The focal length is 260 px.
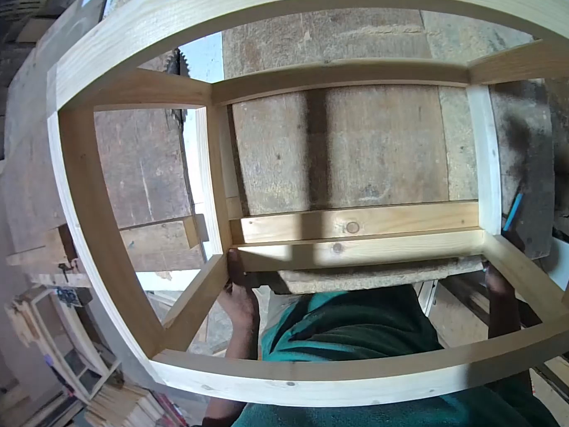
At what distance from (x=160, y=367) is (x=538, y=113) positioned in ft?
2.104

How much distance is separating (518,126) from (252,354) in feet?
1.935

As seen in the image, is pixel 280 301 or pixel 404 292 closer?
pixel 404 292

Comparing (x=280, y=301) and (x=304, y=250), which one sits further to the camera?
(x=280, y=301)

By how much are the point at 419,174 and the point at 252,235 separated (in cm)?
26.9

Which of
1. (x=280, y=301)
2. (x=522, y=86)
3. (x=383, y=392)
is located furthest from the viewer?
(x=280, y=301)

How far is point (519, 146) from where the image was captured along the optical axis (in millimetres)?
293

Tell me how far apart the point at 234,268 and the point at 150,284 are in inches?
9.08

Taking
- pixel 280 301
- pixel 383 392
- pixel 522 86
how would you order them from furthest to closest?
pixel 280 301 → pixel 522 86 → pixel 383 392

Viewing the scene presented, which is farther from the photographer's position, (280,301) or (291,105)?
(280,301)

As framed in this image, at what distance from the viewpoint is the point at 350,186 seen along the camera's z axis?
1.209 feet

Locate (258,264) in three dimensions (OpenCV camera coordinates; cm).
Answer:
(-4.0, 7.5, 38.3)

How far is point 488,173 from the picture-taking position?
0.274 meters

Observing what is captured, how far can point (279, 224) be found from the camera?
385mm

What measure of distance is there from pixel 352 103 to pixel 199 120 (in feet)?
0.725

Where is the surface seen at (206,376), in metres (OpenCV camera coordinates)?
(-0.066, 0.123, 0.166)

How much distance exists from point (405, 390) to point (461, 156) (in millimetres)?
345

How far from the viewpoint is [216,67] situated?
0.365 meters

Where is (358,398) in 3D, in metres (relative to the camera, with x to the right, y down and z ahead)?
(0.048, 0.133, 0.147)

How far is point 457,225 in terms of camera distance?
1.074ft

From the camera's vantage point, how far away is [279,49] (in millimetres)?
344

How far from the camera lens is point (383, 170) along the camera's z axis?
0.354 meters

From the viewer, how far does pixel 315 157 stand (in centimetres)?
37.1
